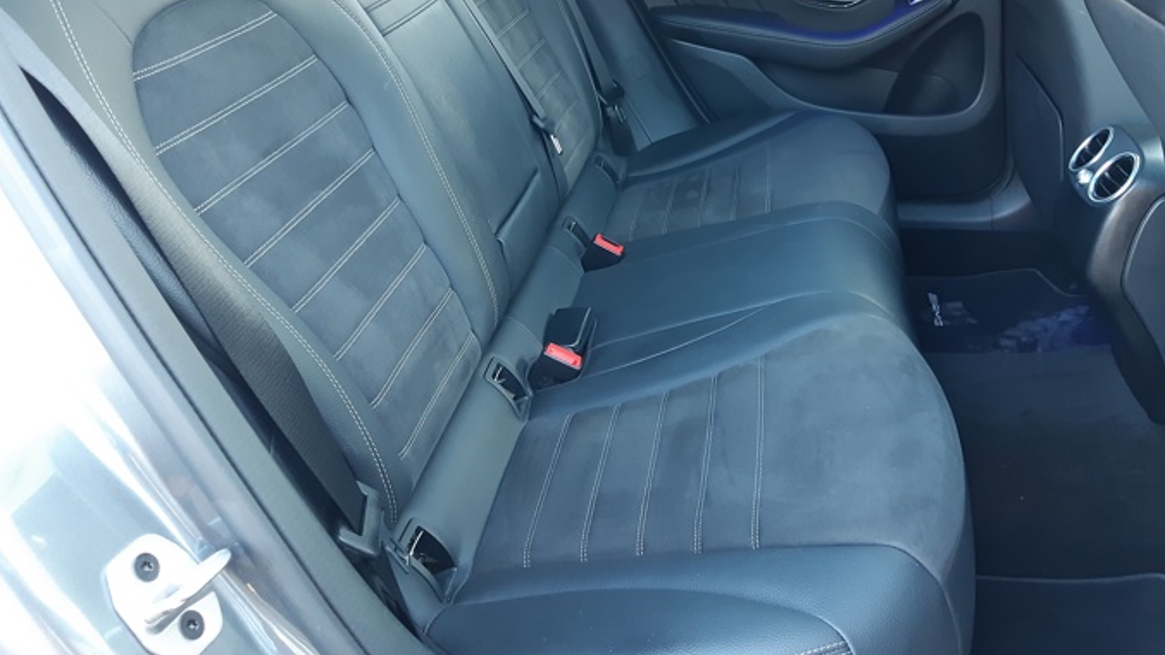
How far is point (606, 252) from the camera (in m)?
1.51
